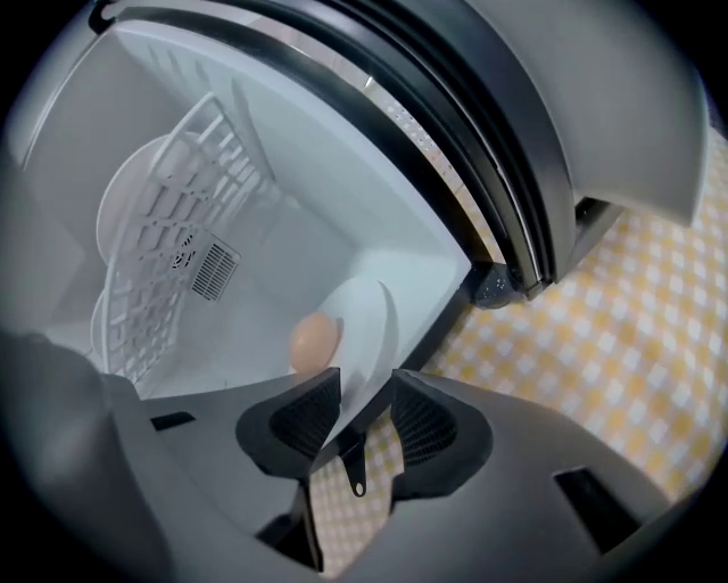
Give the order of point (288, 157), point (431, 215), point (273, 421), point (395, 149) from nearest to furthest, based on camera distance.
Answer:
point (273, 421), point (395, 149), point (431, 215), point (288, 157)

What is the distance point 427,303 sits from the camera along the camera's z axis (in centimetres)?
11.2

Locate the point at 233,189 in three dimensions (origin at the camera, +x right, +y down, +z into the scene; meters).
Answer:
(-0.175, -0.131, 0.180)

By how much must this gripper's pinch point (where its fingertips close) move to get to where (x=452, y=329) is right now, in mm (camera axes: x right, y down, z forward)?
(87, -14, 39)

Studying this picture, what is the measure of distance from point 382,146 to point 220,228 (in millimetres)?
272

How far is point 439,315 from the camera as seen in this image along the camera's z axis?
10.8cm

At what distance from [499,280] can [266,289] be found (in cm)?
29.6

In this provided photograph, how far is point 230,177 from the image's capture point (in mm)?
154

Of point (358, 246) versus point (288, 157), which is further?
point (358, 246)

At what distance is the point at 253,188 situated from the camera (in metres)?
0.212

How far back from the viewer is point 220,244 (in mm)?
218

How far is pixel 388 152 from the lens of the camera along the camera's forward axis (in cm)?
7.1

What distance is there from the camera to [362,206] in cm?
12.4

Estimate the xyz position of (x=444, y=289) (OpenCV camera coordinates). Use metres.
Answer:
(0.052, 0.002, 0.107)

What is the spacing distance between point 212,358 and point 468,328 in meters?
0.404

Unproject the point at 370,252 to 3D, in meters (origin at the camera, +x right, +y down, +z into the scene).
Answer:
(0.007, -0.046, 0.221)

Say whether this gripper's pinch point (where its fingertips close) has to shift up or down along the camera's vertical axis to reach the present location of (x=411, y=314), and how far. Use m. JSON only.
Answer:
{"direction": "up", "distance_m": 0.033}

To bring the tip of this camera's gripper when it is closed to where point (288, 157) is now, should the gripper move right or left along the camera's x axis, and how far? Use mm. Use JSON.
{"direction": "left", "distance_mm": 54}

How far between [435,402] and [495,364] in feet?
0.246

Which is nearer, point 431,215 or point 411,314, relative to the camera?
point 431,215

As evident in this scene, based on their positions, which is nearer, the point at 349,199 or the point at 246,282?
the point at 349,199

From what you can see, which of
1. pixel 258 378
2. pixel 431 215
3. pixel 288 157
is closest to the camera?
pixel 431 215

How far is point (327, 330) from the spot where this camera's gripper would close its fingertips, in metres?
0.047

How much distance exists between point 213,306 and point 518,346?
38.8 cm

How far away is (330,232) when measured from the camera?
0.258 m

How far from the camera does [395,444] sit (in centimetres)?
11.9

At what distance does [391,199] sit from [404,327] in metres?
0.083
